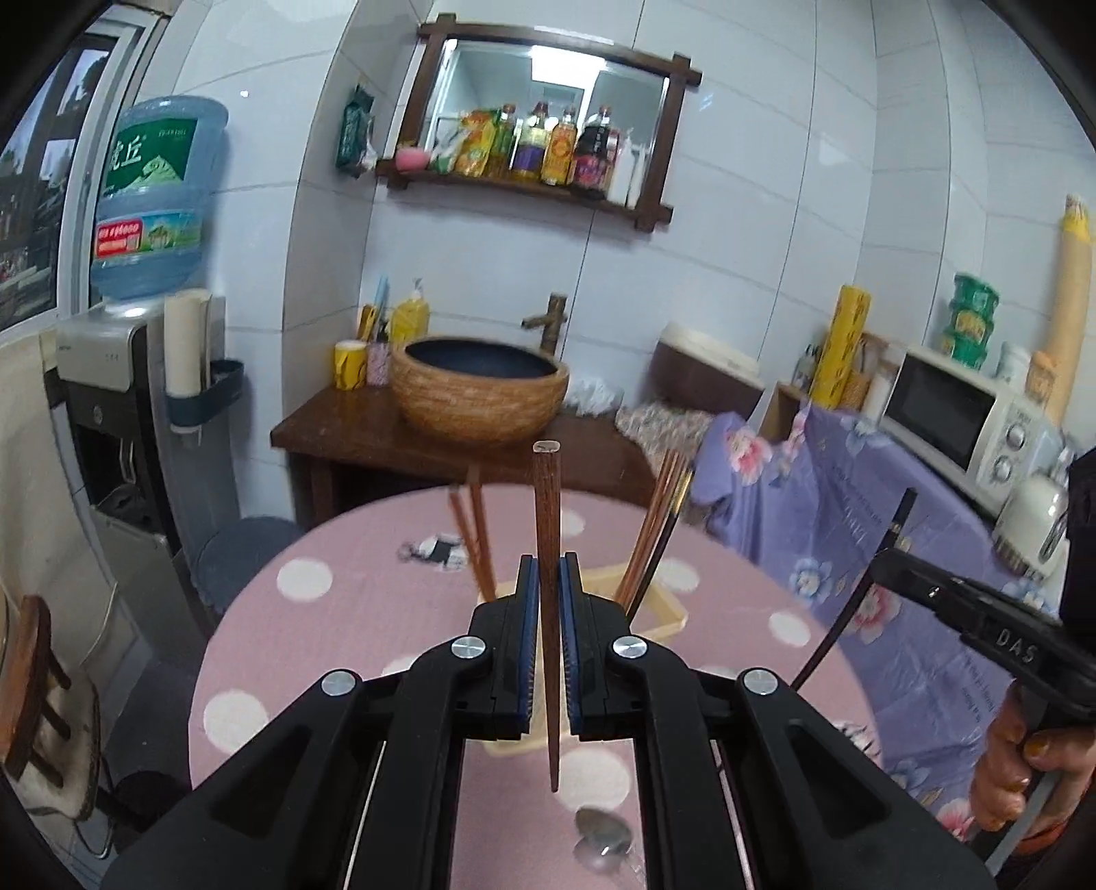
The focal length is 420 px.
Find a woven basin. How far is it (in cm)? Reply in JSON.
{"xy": [480, 391], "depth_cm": 72.0}
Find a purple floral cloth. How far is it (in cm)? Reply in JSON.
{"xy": [855, 493], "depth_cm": 78.8}
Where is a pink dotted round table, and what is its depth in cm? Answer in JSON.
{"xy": [341, 615], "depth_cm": 39.0}
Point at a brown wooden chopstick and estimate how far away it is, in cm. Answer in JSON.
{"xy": [548, 520], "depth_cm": 11.5}
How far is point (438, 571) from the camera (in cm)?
49.1
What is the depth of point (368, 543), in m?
0.501
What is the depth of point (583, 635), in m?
0.083
